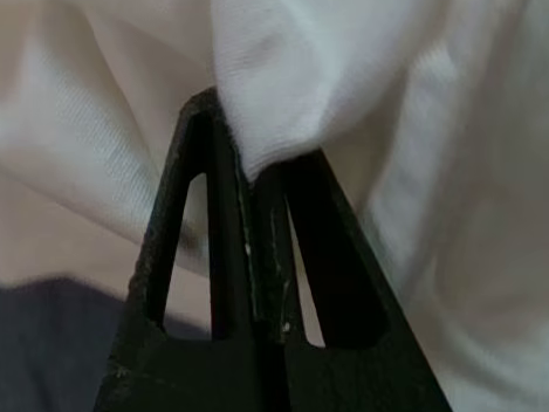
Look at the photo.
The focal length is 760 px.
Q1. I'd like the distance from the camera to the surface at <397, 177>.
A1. Around 120 mm.

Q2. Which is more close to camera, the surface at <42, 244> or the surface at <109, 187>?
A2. The surface at <109, 187> is in front.

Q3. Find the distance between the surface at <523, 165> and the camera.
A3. Somewhere near 128 mm.

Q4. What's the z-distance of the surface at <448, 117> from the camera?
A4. Its depth is about 115 mm.

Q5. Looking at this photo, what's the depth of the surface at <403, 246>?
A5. Around 122 mm.

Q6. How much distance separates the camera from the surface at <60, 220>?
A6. Somewhere near 172 mm.

